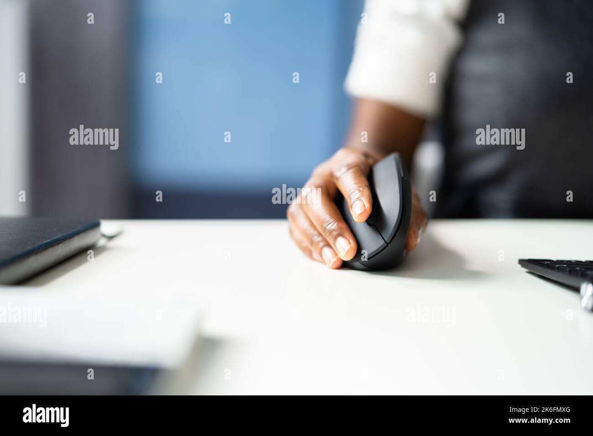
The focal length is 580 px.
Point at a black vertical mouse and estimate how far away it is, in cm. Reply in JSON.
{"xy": [382, 217], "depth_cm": 45.6}
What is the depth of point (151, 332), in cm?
30.7
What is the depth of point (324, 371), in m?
0.317
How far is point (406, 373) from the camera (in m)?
0.316
